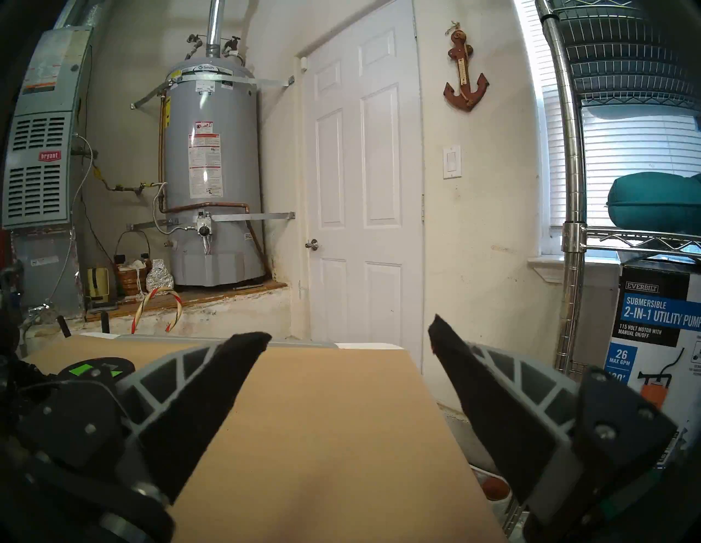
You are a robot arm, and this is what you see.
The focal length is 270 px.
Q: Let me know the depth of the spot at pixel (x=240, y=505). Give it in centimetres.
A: 16.0 centimetres
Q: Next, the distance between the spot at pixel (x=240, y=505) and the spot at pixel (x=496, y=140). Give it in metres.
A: 1.042 metres
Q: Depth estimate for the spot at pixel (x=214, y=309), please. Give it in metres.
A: 1.428 metres
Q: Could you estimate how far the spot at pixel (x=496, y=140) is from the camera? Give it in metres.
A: 0.809 metres
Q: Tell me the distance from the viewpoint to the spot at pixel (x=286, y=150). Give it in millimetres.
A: 1690 millimetres
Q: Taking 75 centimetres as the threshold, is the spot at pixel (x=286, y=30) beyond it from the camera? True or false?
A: true
